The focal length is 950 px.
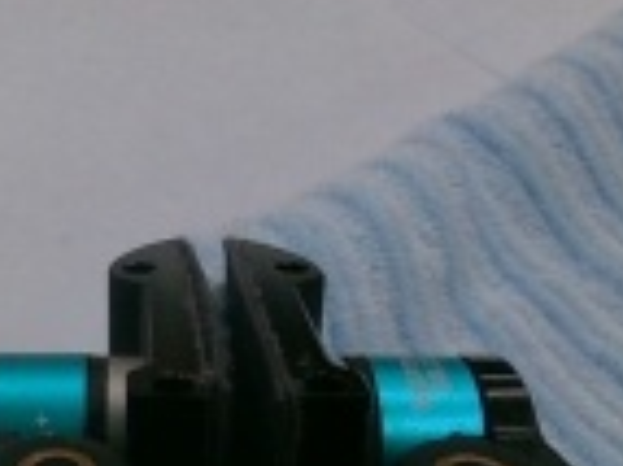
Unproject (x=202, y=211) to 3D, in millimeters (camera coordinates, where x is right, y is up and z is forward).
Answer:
(-23, 4, 193)

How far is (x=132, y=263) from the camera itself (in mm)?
105

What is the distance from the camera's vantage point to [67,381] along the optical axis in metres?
0.082

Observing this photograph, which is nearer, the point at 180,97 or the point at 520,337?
the point at 520,337

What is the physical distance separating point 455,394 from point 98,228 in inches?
4.43

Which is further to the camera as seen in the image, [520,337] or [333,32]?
[333,32]

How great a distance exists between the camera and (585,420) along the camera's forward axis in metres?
0.179

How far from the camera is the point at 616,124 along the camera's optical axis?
0.236 metres

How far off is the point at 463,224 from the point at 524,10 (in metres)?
0.095

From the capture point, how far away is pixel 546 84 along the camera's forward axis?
0.230 meters

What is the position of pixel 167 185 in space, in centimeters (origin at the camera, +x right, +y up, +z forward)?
(-3.0, 1.0, 19.6)

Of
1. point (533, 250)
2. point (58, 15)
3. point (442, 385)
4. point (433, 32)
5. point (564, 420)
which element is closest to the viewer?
point (442, 385)

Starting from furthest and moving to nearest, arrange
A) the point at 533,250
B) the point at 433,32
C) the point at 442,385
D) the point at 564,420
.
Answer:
1. the point at 433,32
2. the point at 533,250
3. the point at 564,420
4. the point at 442,385

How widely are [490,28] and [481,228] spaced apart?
0.080 m

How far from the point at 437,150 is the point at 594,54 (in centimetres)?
5.8

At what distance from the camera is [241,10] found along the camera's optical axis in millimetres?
244

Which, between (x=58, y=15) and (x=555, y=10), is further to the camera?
(x=555, y=10)

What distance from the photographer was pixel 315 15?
250mm

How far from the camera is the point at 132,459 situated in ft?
0.259

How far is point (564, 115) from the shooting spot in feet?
0.745

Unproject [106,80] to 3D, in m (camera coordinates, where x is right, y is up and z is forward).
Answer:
(-0.047, 0.035, 0.214)

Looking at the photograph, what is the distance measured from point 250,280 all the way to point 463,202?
4.38 inches
